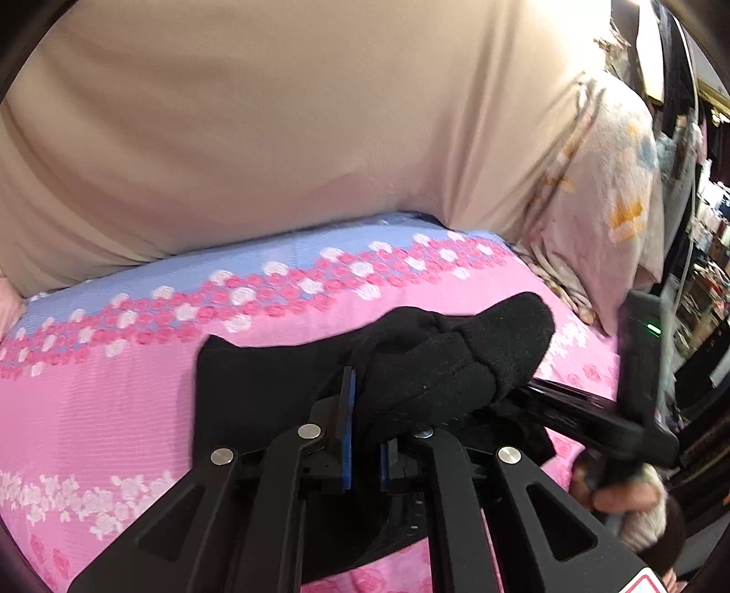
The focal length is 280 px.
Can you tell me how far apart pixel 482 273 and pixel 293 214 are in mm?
367

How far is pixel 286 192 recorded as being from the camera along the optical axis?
398 millimetres

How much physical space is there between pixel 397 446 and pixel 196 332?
34.3 cm

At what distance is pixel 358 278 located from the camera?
1.476 feet

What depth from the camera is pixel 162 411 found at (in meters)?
0.236

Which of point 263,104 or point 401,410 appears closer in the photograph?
point 401,410

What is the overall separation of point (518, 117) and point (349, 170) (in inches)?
14.85

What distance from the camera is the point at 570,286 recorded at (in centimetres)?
53.5

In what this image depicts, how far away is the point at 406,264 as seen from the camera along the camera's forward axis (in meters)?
0.495

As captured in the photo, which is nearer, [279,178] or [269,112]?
[269,112]

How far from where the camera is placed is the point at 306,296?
40.8 centimetres

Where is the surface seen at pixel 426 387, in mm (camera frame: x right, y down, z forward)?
(19, 24, 82)

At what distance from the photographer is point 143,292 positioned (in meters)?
0.365

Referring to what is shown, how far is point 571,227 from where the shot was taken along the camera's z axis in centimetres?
49.4

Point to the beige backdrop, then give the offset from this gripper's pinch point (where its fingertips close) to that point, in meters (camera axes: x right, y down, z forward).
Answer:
(274, 137), offset (-0.121, -0.263, 0.183)

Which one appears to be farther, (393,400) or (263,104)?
(263,104)

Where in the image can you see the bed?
(114, 392)

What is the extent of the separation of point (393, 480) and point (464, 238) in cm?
60.6

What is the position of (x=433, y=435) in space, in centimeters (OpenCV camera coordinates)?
(2.0, 3.8, 7.5)
